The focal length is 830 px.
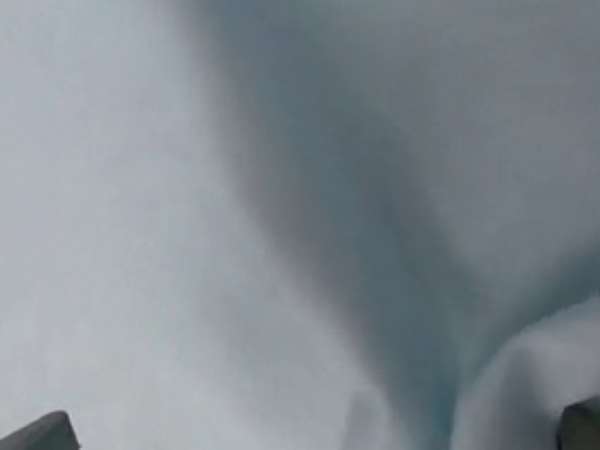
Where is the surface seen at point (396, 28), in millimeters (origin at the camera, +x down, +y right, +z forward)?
(-32, 16, 142)

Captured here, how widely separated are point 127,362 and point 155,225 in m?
0.043

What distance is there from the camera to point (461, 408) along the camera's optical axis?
15.4 centimetres

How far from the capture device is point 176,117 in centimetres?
17.3

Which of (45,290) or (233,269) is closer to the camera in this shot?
(233,269)

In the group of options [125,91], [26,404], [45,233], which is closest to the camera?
[125,91]

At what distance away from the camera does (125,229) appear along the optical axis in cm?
19.3

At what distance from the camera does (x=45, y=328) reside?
8.83 inches

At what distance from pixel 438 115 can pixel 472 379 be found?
0.049m

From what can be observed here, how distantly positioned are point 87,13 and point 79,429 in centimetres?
11.6

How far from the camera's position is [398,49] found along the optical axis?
0.143 m

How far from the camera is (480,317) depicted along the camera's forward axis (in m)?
0.149

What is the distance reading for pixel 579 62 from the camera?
0.415 feet

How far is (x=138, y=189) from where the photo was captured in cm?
18.6

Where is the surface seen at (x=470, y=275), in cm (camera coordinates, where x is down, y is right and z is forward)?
(0.9, 3.1, 14.8)

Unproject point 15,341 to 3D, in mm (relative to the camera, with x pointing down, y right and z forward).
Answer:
(33, -80, 234)

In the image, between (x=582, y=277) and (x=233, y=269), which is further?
(x=233, y=269)

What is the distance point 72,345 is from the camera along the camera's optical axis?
22.0 cm

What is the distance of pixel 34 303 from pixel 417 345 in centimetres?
11.4

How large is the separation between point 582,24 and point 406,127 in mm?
34

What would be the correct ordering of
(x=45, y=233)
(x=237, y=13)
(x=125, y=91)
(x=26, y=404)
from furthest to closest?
(x=26, y=404), (x=45, y=233), (x=125, y=91), (x=237, y=13)

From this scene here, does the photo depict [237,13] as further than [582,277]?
Yes

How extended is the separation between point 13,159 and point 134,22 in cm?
5.8
